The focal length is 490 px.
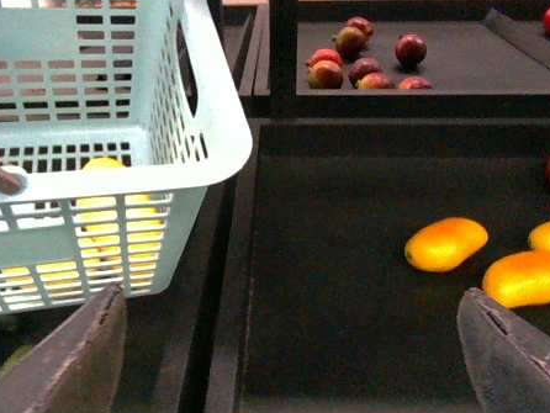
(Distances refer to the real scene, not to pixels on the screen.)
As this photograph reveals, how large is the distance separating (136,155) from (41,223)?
24.5 cm

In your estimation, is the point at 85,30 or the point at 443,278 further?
the point at 443,278

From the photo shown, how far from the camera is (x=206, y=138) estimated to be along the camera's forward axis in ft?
0.956

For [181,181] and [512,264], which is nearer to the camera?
[181,181]

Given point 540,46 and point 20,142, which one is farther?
point 540,46

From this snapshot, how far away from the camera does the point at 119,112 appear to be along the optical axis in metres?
0.510

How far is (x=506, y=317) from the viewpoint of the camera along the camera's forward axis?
9.0 centimetres

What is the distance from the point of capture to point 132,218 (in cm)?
27.4

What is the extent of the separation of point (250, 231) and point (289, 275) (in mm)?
78

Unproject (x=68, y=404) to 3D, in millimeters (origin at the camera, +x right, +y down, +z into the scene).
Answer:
(-31, 30, 73)

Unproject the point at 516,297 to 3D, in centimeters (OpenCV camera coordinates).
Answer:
(28.4, 10.8, 59.5)

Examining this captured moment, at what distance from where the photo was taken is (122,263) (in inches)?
12.83

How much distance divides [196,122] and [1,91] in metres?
0.262

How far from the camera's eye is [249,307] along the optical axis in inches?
23.96

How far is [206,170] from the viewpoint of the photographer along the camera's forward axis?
9.53 inches

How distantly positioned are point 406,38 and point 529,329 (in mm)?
1196

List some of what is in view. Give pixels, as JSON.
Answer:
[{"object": "dark counter", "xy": [347, 324]}]

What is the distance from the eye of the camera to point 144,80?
0.485 m
